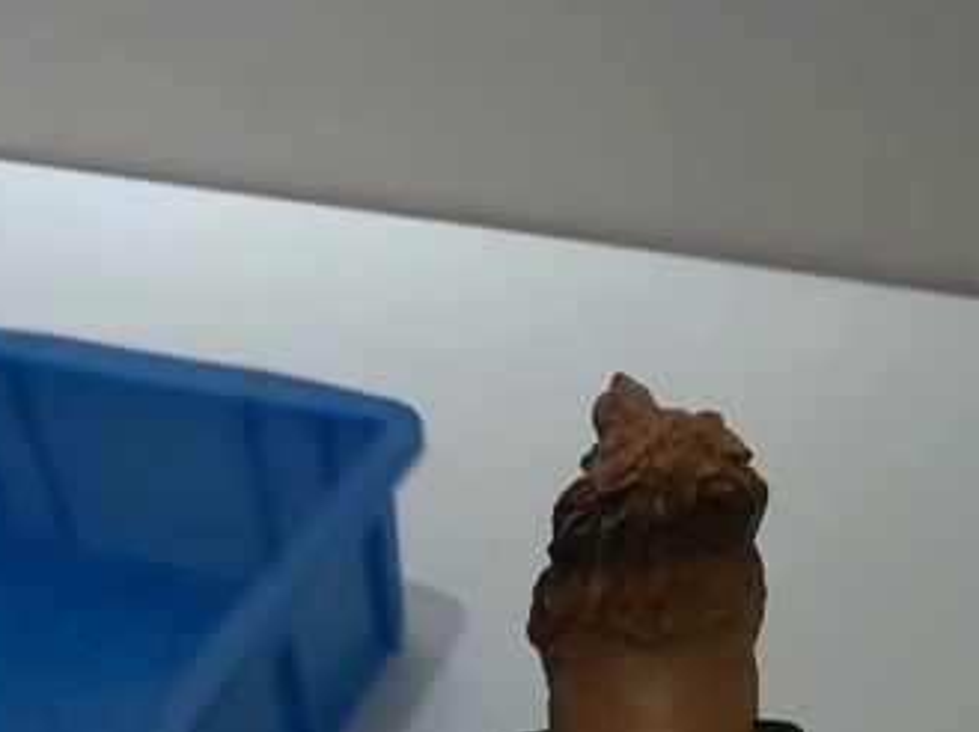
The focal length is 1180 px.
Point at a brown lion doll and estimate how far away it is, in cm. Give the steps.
Position in the image: (647, 599)
Edges: (552, 687), (757, 694)
Apparent span = √((757 - 552)² + (694 - 687)²) = 205 px
True span ≈ 2.8 cm
Depth = focal length × true span / apparent span = 1180 × 2.8 / 205 = 16.1 cm
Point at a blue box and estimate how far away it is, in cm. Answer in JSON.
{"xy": [40, 608], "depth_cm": 34.4}
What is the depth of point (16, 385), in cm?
33.6
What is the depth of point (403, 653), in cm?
33.9
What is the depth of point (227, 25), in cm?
55.2
